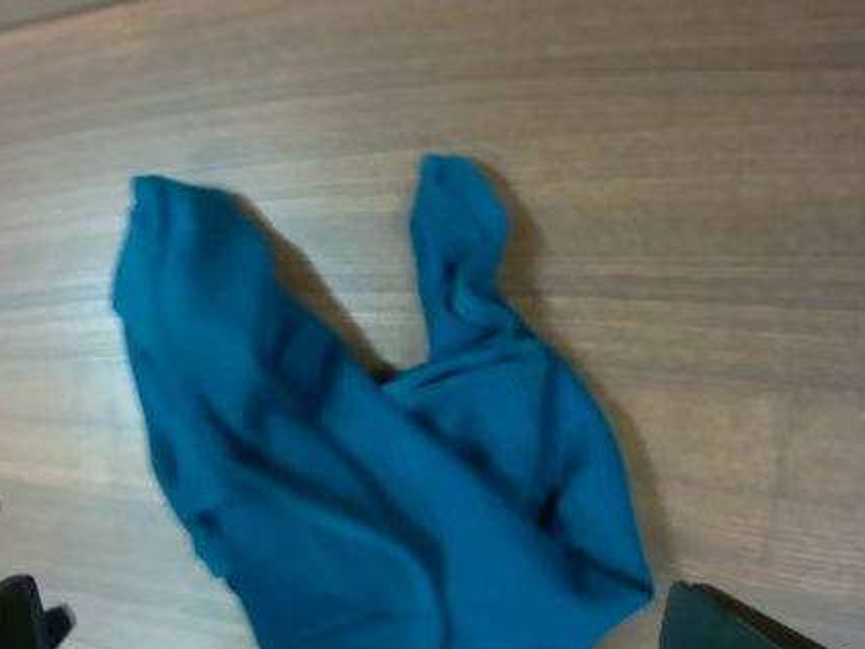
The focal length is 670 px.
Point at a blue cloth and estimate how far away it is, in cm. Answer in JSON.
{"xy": [403, 506], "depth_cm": 38.0}
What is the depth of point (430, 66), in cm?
42.3
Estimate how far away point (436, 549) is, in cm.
36.7
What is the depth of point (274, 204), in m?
0.46
